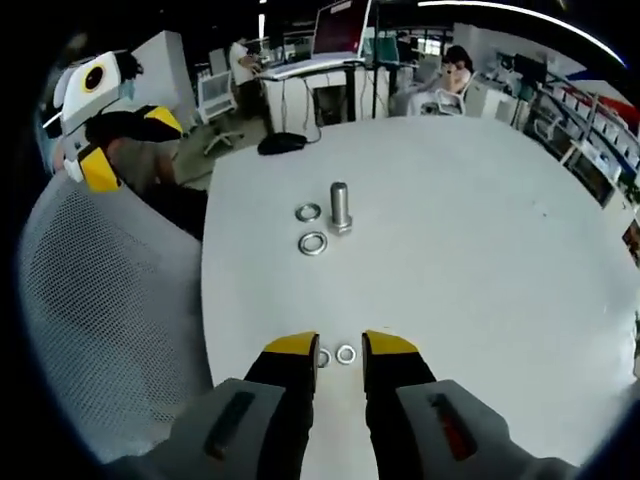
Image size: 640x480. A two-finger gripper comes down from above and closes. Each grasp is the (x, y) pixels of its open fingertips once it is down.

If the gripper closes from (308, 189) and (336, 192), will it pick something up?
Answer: No

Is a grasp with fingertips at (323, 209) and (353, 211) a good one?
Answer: Yes

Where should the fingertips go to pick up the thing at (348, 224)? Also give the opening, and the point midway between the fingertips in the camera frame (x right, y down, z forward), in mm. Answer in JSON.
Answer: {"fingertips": [[319, 215], [360, 201]], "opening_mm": 52, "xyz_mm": [7, -35, 239]}

